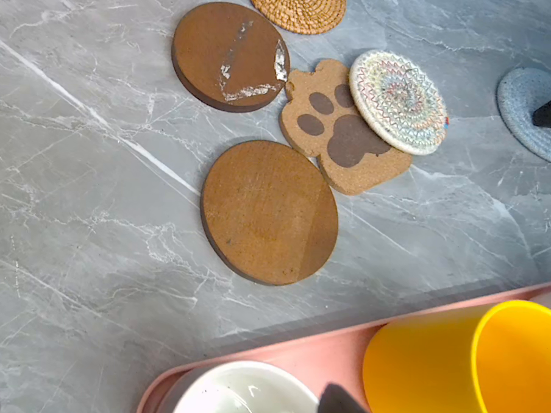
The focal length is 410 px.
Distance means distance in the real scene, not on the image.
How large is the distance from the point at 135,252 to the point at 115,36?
7.36 inches

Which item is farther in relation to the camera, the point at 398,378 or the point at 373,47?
the point at 373,47

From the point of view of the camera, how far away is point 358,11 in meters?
0.47

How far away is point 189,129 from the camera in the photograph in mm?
336

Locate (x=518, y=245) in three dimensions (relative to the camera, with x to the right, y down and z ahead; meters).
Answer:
(0.196, 0.028, 0.426)

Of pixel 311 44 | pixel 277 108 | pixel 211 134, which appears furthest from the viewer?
pixel 311 44

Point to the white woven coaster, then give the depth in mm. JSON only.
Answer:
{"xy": [397, 100], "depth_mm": 419}

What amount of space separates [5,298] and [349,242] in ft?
0.86

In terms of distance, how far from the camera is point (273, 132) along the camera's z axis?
1.211 feet

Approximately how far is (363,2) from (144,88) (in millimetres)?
271

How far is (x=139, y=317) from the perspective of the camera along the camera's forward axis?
0.891 ft

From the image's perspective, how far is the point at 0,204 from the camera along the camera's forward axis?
252 millimetres

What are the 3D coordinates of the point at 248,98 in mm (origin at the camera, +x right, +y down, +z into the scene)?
(-26, -88, 357)

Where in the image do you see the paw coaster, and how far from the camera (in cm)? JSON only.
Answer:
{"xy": [337, 135], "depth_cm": 38.7}

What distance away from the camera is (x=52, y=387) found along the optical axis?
237mm

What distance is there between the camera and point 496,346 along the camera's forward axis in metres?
0.30

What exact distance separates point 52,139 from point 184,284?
145 millimetres

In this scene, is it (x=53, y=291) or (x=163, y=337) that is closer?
(x=53, y=291)

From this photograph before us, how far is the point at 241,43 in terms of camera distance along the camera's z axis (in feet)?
1.23
